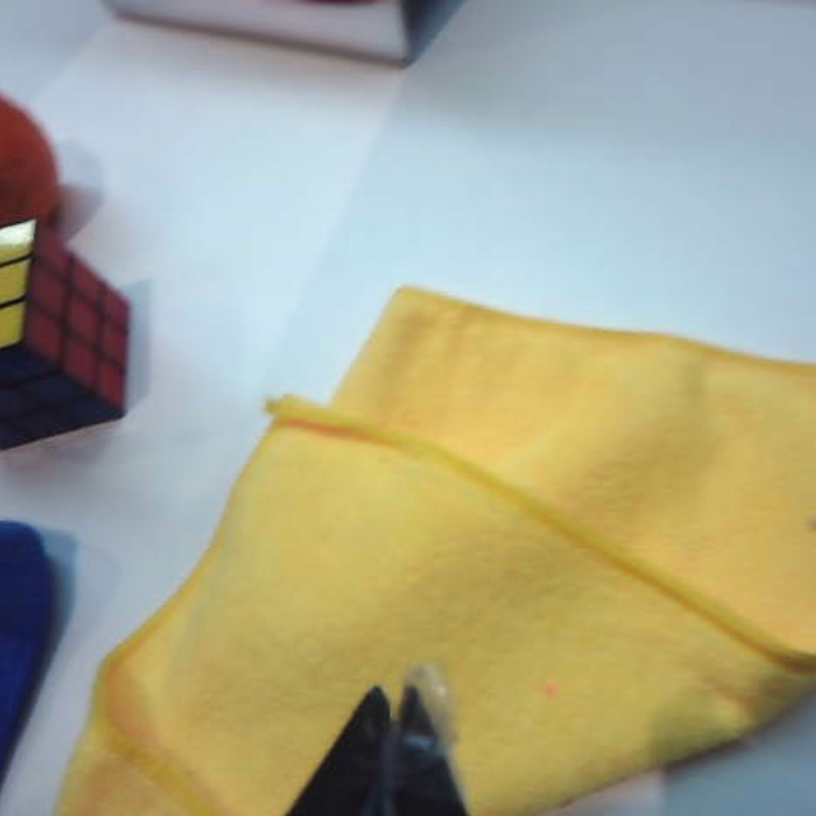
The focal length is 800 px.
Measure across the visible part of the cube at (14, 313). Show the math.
Actual size ≈ 8.6 cm
Edge pixels: (14, 225), (14, 445)
Size in pixels = 445 − 225 = 220 px
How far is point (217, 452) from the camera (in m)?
0.30
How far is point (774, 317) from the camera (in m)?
0.27
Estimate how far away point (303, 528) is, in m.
0.25
